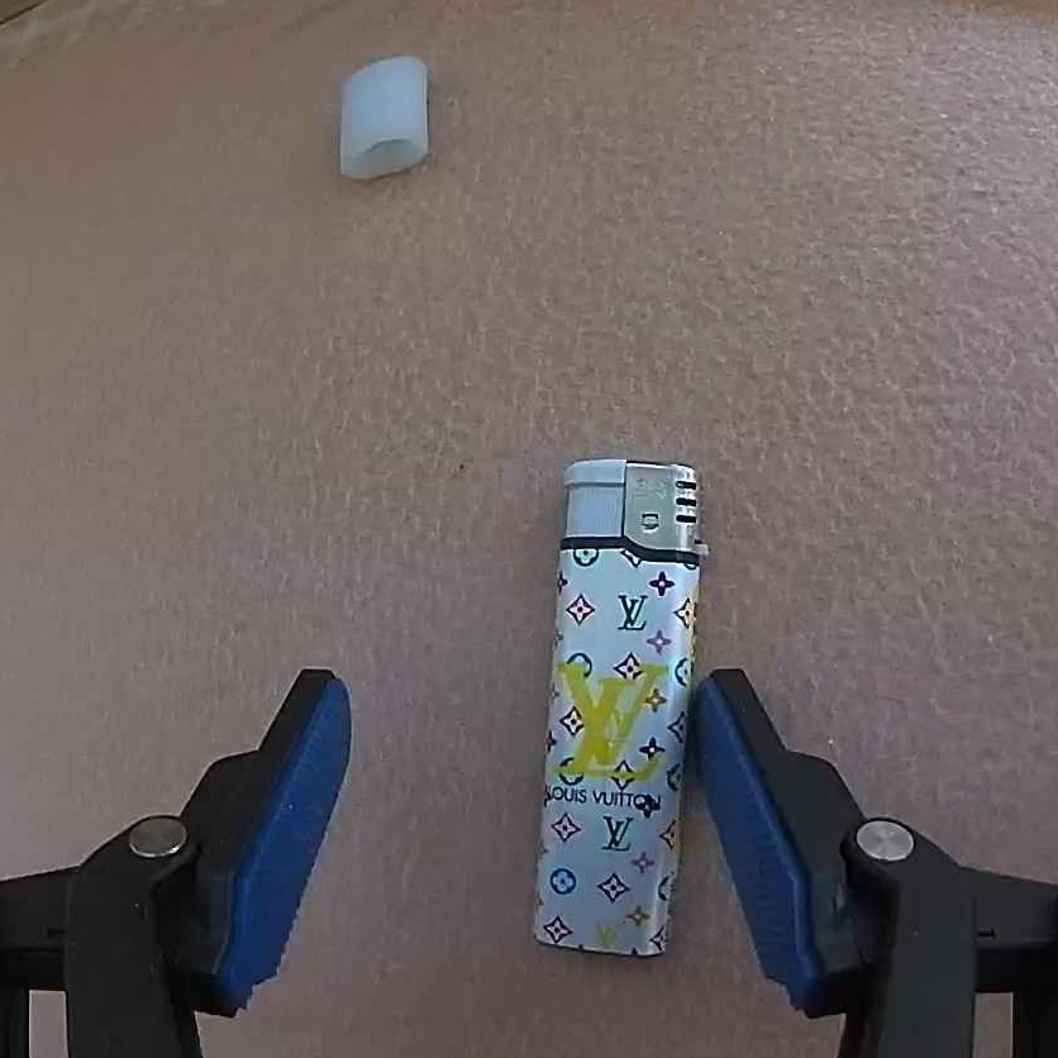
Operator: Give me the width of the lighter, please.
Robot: 2.1 cm
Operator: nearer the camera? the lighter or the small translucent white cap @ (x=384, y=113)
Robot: the lighter
